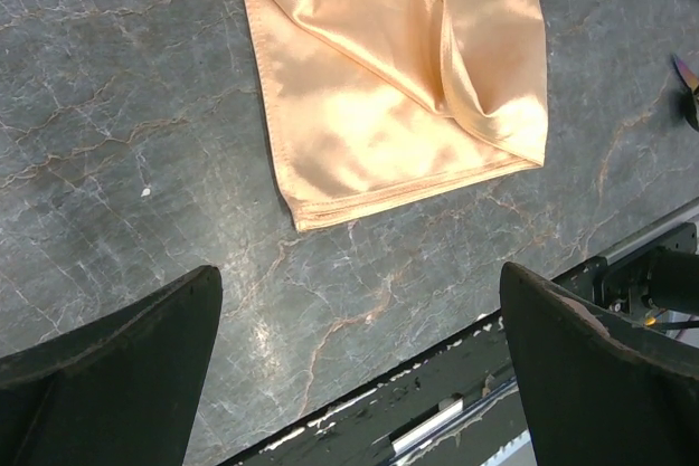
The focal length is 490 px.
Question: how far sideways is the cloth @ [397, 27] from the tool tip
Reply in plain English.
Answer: Roughly 2.5 cm to the right for the cloth.

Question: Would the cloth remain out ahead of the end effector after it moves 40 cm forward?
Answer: no

